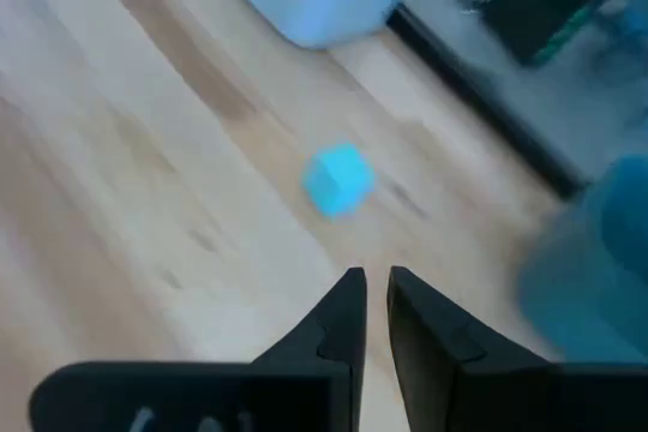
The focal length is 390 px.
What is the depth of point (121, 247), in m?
0.195
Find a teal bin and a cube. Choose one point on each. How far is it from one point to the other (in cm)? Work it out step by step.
Teal bin: pixel (619, 281), depth ~ 31.2 cm
Cube: pixel (340, 179), depth ~ 22.9 cm
Gap in the image plane ~ 23.6 cm
Depth gap = 31.2 - 22.9 = 8.3 cm
Straight-line distance = sqrt(gap in the image plane**2 + depth gap**2) = sqrt(23.6**2 + 8.3**2) = 25.0 cm
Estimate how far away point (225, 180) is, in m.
0.236
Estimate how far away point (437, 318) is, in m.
0.074
